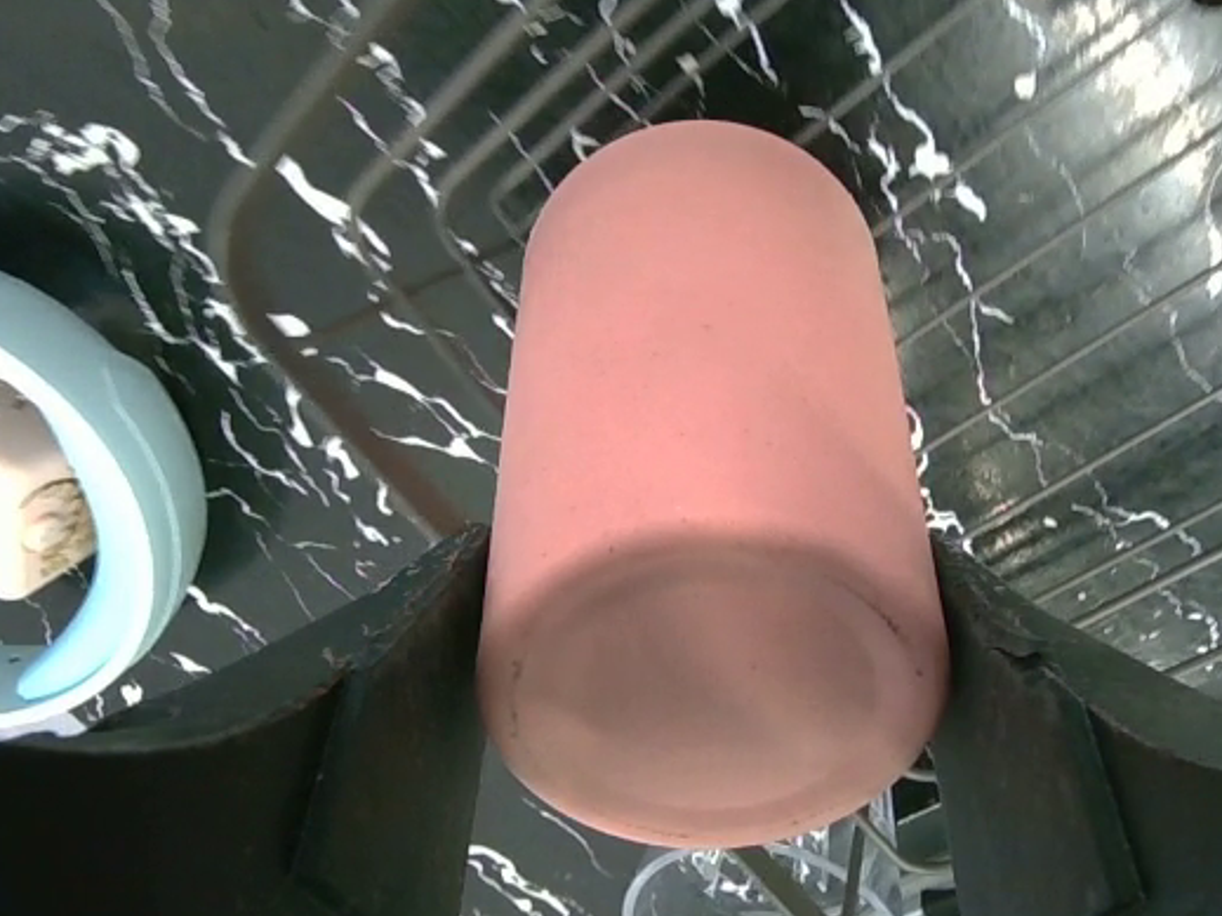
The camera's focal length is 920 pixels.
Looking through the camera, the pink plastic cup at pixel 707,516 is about 10.1 cm away.
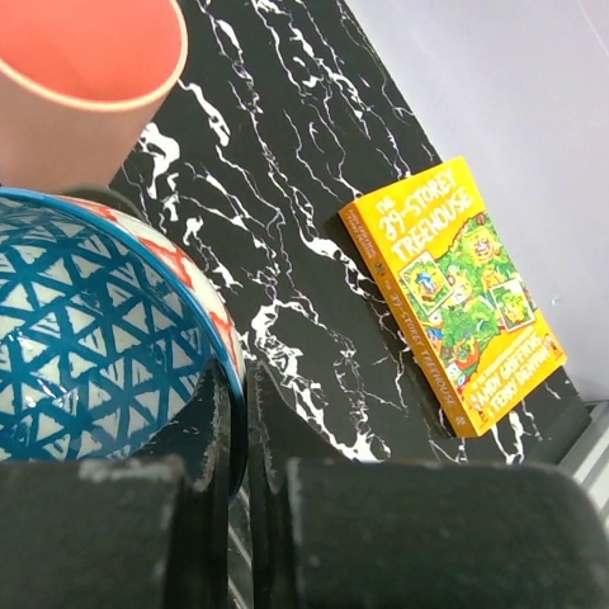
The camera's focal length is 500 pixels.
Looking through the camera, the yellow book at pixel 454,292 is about 38.9 cm away.
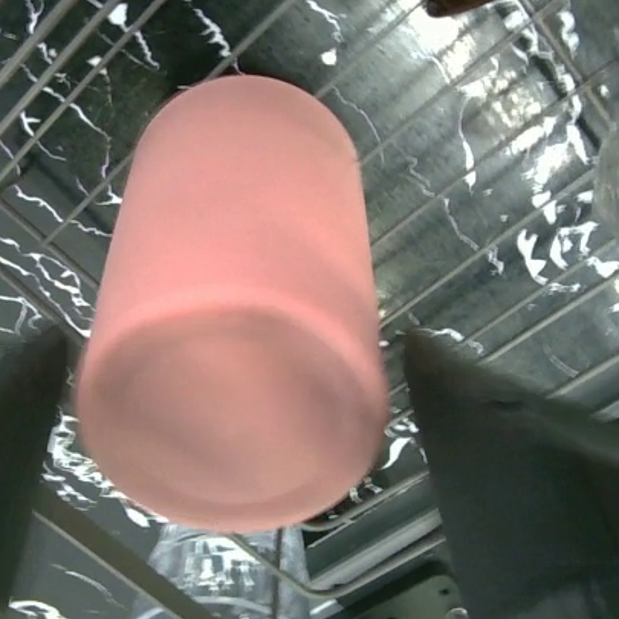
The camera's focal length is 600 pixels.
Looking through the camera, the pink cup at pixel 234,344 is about 10.3 cm away.
